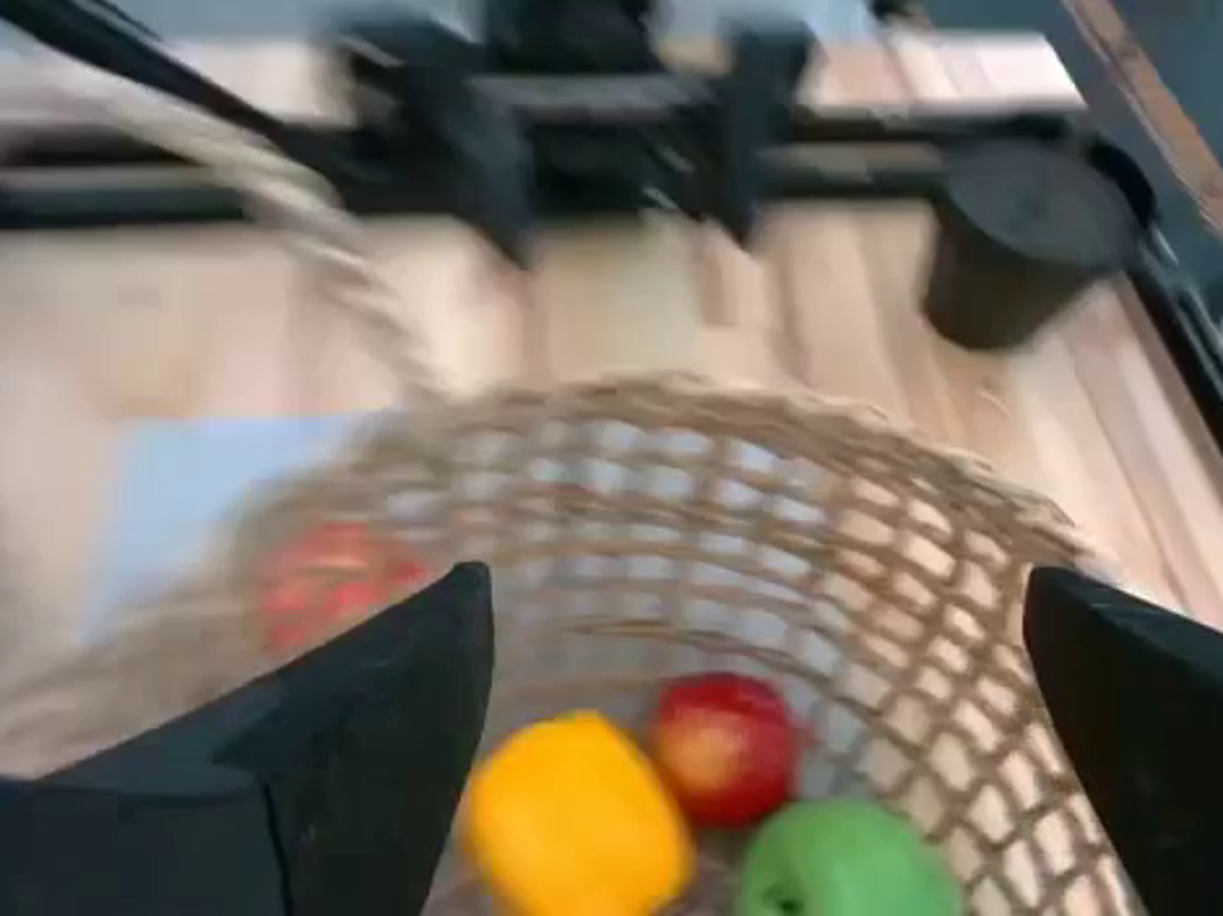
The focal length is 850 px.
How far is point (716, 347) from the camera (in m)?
0.496
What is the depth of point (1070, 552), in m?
0.252
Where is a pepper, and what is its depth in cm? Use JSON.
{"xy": [576, 834], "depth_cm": 28.3}
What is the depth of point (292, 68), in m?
0.583
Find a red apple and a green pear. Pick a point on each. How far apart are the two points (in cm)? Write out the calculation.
Red apple: pixel (727, 737), depth ~ 31.1 cm
Green pear: pixel (841, 862), depth ~ 27.9 cm
Offset across the image ~ 4.8 cm
Depth offset = 31.1 - 27.9 = 3.2 cm
Total distance = sqrt(offset across the image**2 + depth offset**2) = sqrt(4.8**2 + 3.2**2) = 5.8 cm
